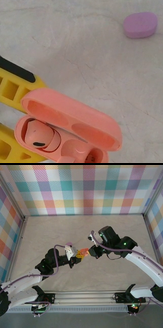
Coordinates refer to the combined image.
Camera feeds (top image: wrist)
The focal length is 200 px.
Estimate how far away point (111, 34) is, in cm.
39.5
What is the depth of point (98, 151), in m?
0.119
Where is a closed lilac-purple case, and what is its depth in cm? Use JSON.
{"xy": [139, 25], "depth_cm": 35.4}
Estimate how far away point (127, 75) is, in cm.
36.5
